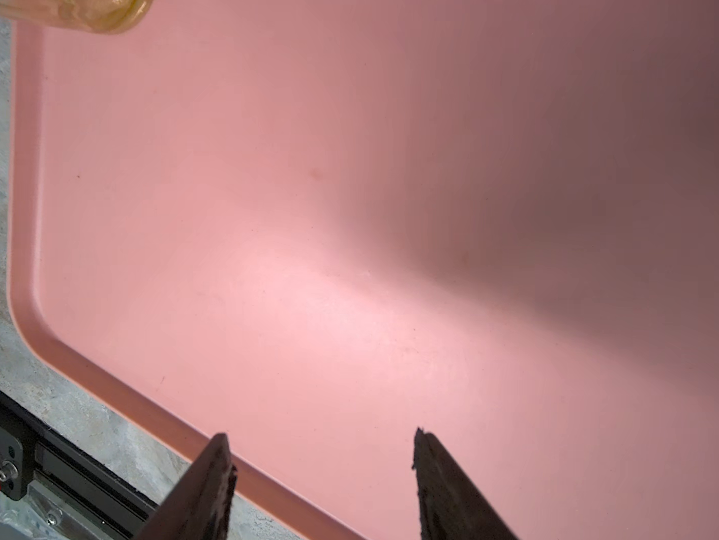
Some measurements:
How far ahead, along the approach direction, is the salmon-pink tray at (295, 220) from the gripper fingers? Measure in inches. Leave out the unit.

3.1

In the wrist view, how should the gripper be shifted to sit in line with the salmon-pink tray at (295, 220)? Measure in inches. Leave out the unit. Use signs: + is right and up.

[-0.4, +1.4]

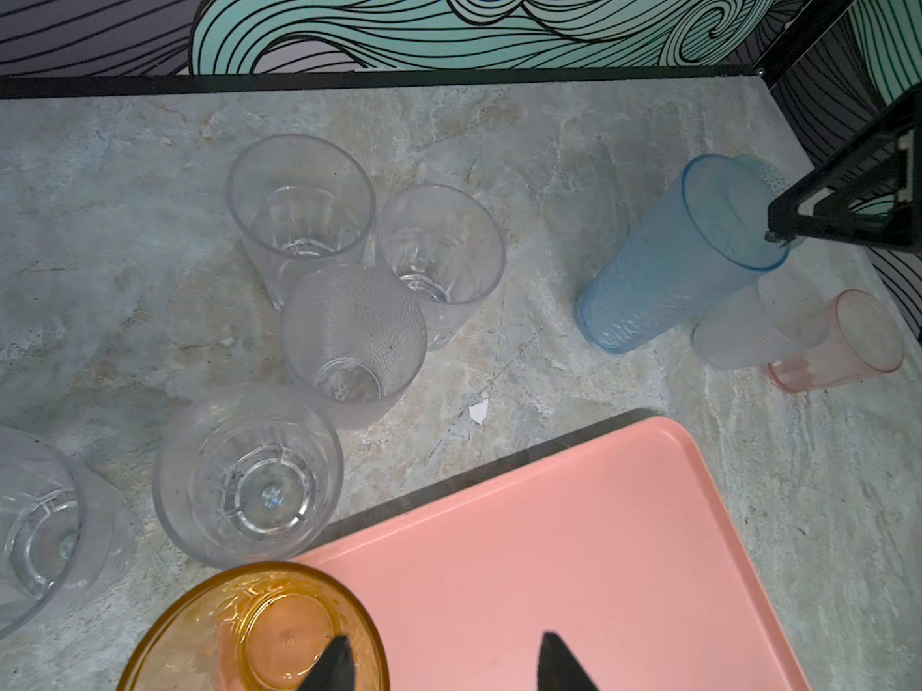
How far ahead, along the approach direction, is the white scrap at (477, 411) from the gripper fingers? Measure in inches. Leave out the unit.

9.5

